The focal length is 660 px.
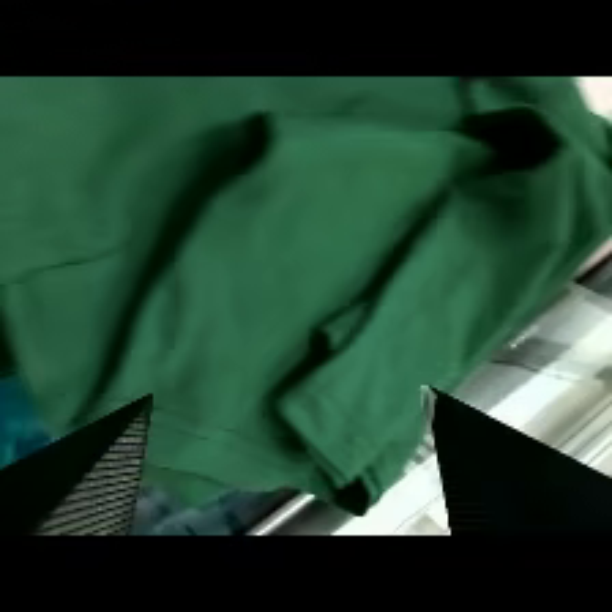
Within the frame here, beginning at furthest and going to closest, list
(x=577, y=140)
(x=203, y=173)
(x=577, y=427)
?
(x=577, y=427)
(x=577, y=140)
(x=203, y=173)

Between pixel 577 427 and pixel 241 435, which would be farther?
pixel 577 427

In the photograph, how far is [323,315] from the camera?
1.068 feet

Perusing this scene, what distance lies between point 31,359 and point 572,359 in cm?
38.2

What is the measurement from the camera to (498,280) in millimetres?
373

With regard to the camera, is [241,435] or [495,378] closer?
[241,435]

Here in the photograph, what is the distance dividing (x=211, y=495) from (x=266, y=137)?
0.18 meters

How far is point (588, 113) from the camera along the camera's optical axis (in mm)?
385

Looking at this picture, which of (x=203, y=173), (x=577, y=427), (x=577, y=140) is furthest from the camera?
(x=577, y=427)

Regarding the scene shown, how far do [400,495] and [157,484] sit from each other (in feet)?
0.56

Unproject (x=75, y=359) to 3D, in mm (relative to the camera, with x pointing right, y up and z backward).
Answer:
(-85, -17, -266)

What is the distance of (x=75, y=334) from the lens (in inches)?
10.33

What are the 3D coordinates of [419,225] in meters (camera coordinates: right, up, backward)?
(0.068, 0.046, -0.333)

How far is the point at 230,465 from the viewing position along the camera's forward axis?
32.8cm

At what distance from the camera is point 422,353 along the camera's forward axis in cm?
36.2

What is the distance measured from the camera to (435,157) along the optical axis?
322mm

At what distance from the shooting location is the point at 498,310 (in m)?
0.38

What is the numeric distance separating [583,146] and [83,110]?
0.929 feet

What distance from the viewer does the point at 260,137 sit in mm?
272

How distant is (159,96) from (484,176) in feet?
0.61

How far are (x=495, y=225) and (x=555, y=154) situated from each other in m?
0.05

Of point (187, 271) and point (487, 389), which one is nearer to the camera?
point (187, 271)

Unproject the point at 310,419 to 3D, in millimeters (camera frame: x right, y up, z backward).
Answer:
(13, -52, -334)
